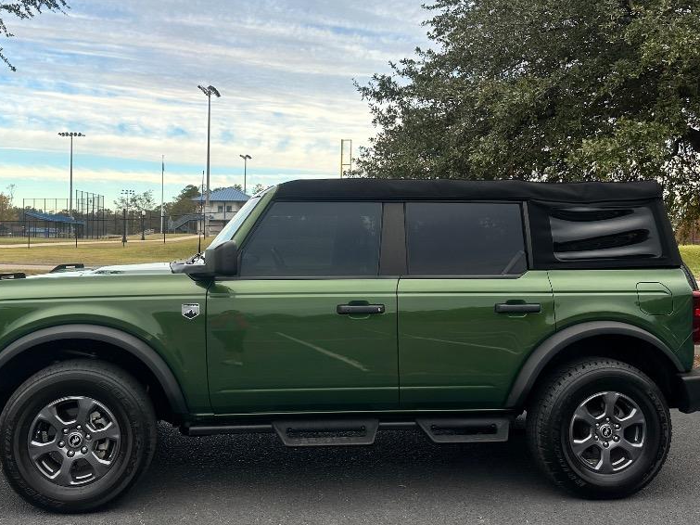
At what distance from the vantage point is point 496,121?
9.36 meters

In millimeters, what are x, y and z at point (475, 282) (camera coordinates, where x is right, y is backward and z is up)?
(727, -3957, -114)

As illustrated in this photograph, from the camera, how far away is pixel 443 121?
11.0 meters

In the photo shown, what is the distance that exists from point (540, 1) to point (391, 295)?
6864mm

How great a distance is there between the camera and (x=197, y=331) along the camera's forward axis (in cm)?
367

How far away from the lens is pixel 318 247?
155 inches

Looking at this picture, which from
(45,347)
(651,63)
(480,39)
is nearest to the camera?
(45,347)

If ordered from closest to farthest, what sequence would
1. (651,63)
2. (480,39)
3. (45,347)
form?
(45,347) < (651,63) < (480,39)

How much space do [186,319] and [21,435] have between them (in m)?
1.05

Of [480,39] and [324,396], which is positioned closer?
[324,396]

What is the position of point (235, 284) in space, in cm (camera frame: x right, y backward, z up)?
(-65, -377, -12)

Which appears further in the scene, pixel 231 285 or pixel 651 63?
pixel 651 63

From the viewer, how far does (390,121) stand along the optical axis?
13.2m

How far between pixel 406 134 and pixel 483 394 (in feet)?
27.8

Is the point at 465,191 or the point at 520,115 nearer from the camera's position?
the point at 465,191

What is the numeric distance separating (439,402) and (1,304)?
2.53m

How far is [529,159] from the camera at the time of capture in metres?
9.64

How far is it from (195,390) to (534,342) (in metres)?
1.95

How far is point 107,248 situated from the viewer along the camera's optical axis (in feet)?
117

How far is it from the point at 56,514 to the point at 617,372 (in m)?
3.21

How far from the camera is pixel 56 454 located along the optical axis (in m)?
3.53

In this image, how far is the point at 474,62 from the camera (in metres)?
10.6

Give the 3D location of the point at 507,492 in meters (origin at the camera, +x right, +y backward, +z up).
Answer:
(0.92, -4.04, -1.35)
